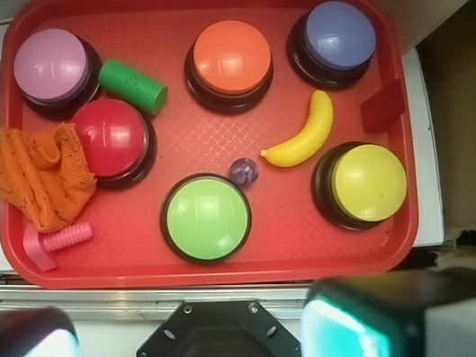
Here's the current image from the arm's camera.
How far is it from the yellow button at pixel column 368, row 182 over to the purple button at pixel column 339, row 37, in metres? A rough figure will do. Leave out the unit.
0.14

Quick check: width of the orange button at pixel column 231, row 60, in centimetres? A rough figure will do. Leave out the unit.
7

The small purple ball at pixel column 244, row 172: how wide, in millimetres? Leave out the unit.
25

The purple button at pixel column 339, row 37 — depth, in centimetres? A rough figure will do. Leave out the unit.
27

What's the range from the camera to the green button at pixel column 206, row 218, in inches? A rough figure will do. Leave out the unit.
10

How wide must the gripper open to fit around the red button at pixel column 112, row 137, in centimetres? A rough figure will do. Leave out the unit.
6

